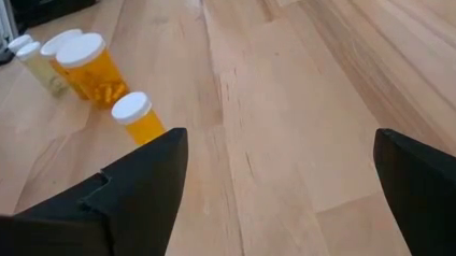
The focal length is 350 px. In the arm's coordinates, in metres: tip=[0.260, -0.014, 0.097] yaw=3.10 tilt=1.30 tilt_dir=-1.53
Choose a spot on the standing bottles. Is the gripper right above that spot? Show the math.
Standing bottles: at (87, 70)
Spot straight below the gripper: below the picture
Error right in the picture ≈ -0.193 m
Error up in the picture ≈ 0.194 m
Picture right, in the arm's axes = (cos(yaw), sin(yaw)) = (cos(3.10), sin(3.10)) = (-0.999, 0.042)
Picture up, in the arm's axes = (-sin(yaw), cos(yaw)) = (-0.042, -0.999)
Move = error right × picture right + error up × picture up = -0.193 × (-0.999, 0.042) + 0.194 × (-0.042, -0.999) = (0.185, -0.202) m
New position = tip + move = (0.260, -0.014) + (0.185, -0.202) = (0.445, -0.216) m
Length of the move = √(0.185² + (-0.202)²) = 0.274 m
Lined up (within 0.02 m)? 0.274 ≥ 0.02, so no
